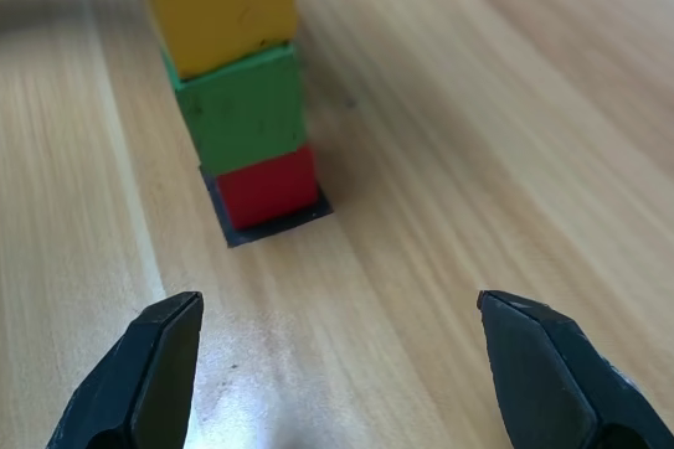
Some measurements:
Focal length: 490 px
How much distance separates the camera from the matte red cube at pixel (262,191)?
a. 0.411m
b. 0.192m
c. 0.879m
b
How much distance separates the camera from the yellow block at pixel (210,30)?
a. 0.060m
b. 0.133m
b
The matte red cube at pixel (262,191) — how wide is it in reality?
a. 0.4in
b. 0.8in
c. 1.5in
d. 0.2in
c
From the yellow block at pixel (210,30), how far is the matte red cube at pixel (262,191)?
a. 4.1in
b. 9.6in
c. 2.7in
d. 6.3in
c
